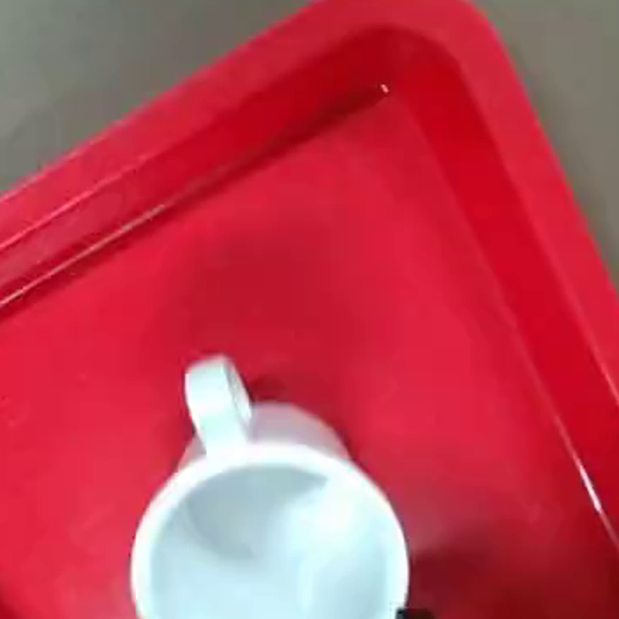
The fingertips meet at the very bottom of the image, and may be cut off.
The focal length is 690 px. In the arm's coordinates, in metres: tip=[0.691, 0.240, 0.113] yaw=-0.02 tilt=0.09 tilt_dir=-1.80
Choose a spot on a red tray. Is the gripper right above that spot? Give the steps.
Red tray: at (343, 214)
Spot straight below the gripper: (216, 496)
Error right in the image ≈ 0.043 m
Error up in the image ≈ 0.092 m
Image right, in the arm's axes = (cos(yaw), sin(yaw)) = (cos(-0.02), sin(-0.02)) = (1.000, -0.020)
Image up, in the arm's axes = (-sin(yaw), cos(yaw)) = (0.020, 1.000)
Move = error right × image right + error up × image up = 0.043 × (1.000, -0.020) + 0.092 × (0.020, 1.000) = (0.045, 0.091) m
New position = tip + move = (0.691, 0.240) + (0.045, 0.091) = (0.736, 0.331) m
Distance to move = √(0.045² + 0.091²) = 0.102 m
Lined up (within 0.02 m)? 0.102 ≥ 0.02, so no
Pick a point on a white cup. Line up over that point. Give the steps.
White cup: at (272, 549)
Spot straight below the gripper: (216, 496)
Error right in the image ≈ 0.019 m
Error up in the image ≈ -0.018 m
Image right, in the arm's axes = (cos(yaw), sin(yaw)) = (cos(-0.02), sin(-0.02)) = (1.000, -0.020)
Image up, in the arm's axes = (-sin(yaw), cos(yaw)) = (0.020, 1.000)
Move = error right × image right + error up × image up = 0.019 × (1.000, -0.020) + (-0.018) × (0.020, 1.000) = (0.019, -0.018) m
New position = tip + move = (0.691, 0.240) + (0.019, -0.018) = (0.710, 0.222) m
Distance to move = √(0.019² + (-0.018)²) = 0.026 m
Lined up before the move (within 0.02 m)? 0.026 ≥ 0.02, so no
